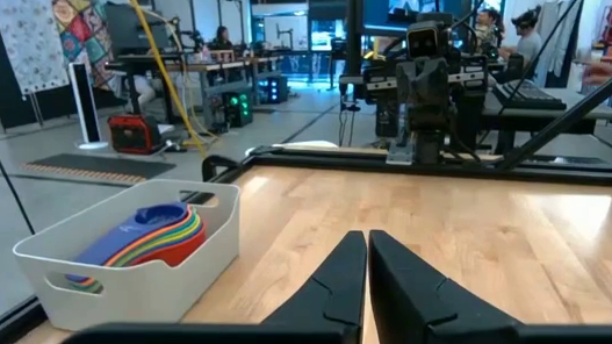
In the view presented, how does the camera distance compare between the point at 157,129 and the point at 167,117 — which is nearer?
the point at 157,129

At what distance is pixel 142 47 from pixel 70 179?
171.1 cm

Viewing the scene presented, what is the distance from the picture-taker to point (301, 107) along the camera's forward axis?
5.10 meters

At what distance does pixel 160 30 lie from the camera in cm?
397.6

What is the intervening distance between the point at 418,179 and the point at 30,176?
3288 mm

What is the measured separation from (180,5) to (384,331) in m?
4.88

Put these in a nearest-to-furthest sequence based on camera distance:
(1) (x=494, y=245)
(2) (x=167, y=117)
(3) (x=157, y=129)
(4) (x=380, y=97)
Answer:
1. (1) (x=494, y=245)
2. (4) (x=380, y=97)
3. (3) (x=157, y=129)
4. (2) (x=167, y=117)

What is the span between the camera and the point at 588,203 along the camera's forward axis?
57.0 cm

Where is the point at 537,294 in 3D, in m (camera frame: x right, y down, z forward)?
(0.239, 0.127, 0.365)

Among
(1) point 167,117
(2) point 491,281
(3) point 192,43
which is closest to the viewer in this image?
(2) point 491,281

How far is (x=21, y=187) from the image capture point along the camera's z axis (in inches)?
109.79

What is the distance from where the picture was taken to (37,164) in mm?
3315

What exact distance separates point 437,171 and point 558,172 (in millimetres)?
226

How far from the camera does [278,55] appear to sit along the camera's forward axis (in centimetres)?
467.8

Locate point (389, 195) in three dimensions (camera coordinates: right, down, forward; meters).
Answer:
(0.142, 0.041, 0.628)

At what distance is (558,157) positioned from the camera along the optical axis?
2.552 feet

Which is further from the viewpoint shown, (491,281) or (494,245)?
(494,245)

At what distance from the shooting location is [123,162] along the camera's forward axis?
3300mm

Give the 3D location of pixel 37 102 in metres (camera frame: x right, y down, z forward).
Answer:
(-2.838, -0.728, 4.213)

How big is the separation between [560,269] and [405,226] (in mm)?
194

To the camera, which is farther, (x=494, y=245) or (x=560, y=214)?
(x=560, y=214)

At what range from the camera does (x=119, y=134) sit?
358.3 cm

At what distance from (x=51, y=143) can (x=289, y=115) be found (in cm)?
248.9
